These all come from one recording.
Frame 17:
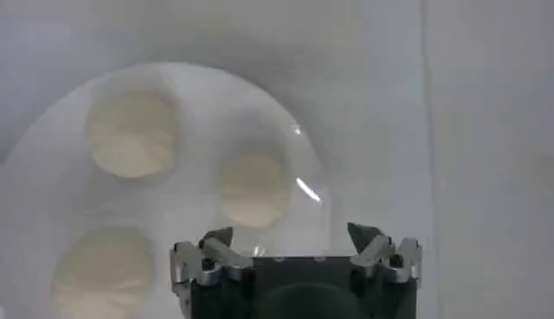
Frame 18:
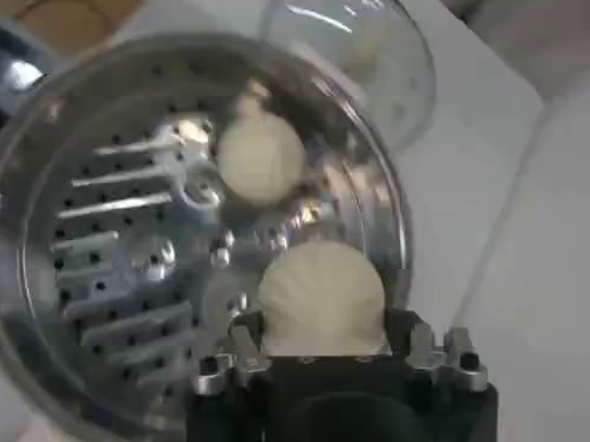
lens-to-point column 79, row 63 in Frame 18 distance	10 inches.
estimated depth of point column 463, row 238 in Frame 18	23 inches.
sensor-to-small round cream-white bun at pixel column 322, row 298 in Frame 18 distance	7 inches.
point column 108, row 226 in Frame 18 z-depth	12 inches.
